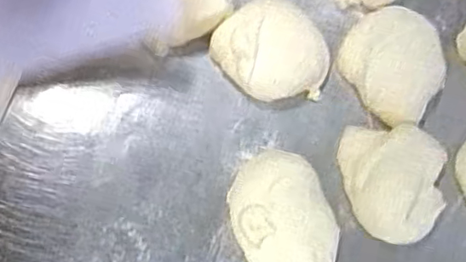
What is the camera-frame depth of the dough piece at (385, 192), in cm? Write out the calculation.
Edges: (402, 124), (402, 245)
True size across the view ≈ 11.4 cm
Apparent size = 245 − 124 = 121 px
Focal length ≈ 570 px
Distance from the camera = focal length × true size / apparent size = 570 × 11.4 / 121 = 53.7 cm
